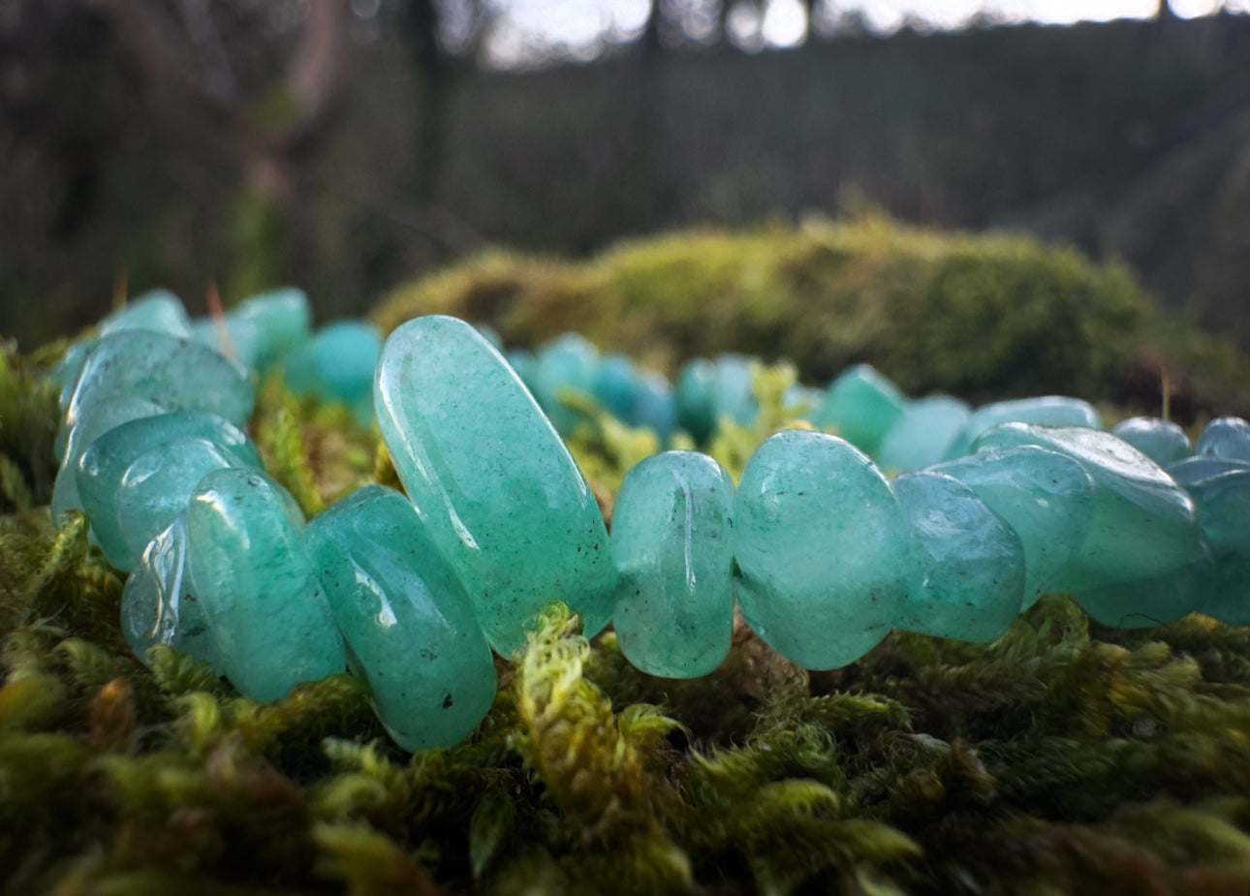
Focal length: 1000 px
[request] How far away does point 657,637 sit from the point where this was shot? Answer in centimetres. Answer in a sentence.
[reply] The photo places point 657,637 at a depth of 3.8 centimeters.
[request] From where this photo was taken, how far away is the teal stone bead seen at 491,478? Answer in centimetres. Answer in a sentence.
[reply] The range from the camera to the teal stone bead seen at 491,478 is 3.5 centimeters.
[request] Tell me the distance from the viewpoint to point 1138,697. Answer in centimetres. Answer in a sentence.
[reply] From where the picture was taken, point 1138,697 is about 3.6 centimeters away.
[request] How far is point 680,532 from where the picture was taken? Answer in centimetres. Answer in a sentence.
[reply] Along the camera's viewing axis, point 680,532 is 3.7 centimeters out.
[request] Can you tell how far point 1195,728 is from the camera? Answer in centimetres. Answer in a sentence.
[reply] The z-distance from the camera to point 1195,728 is 3.4 centimeters.
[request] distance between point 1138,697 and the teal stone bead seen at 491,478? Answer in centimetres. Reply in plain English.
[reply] Straight-line distance, point 1138,697 to the teal stone bead seen at 491,478: 2.4 centimeters.
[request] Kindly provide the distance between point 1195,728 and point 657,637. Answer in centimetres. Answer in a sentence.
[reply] A string stretched from point 1195,728 to point 657,637 would measure 1.9 centimeters.
